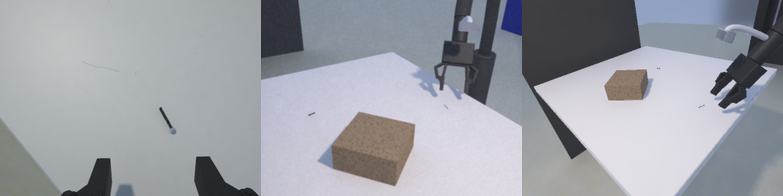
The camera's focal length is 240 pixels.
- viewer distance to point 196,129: 21 centimetres
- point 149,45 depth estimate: 23 centimetres
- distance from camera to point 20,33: 23 centimetres
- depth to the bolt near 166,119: 21 centimetres
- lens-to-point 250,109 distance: 21 centimetres
